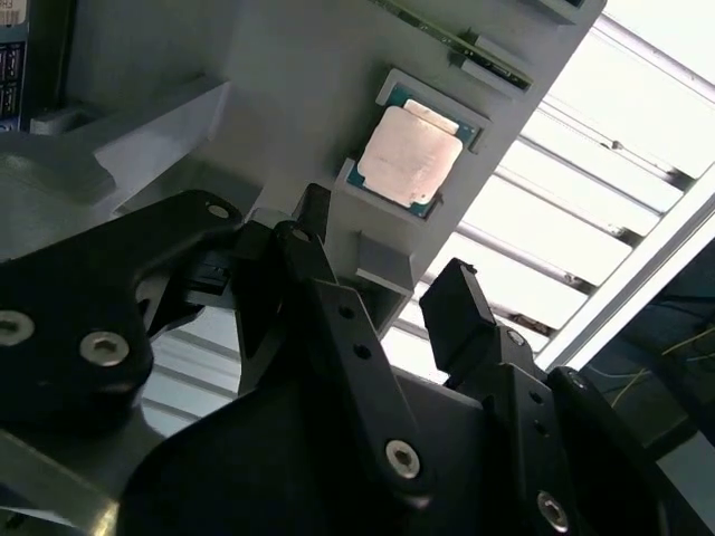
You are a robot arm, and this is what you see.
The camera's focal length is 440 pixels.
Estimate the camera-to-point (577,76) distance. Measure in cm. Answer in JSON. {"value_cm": 22.0}
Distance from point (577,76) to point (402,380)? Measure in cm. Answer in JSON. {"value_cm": 20.5}
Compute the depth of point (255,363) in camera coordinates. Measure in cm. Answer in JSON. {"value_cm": 10.0}
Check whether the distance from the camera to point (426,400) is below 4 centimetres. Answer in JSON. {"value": false}
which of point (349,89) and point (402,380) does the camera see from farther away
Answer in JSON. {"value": "point (349,89)"}
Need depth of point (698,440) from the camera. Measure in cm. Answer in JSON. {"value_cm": 149.2}
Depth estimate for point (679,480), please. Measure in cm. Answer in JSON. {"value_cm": 149.6}
